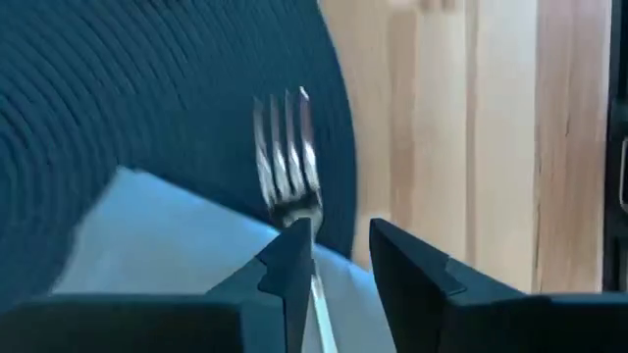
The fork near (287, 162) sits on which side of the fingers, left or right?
Left.
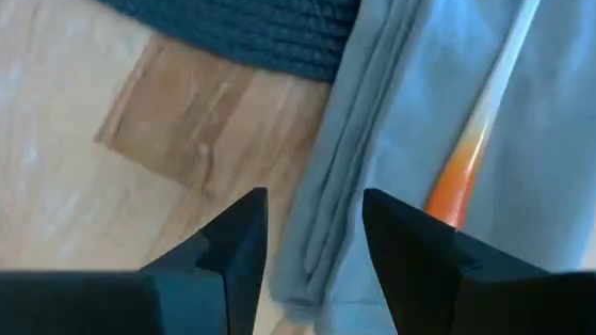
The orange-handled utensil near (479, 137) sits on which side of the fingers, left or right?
Right.
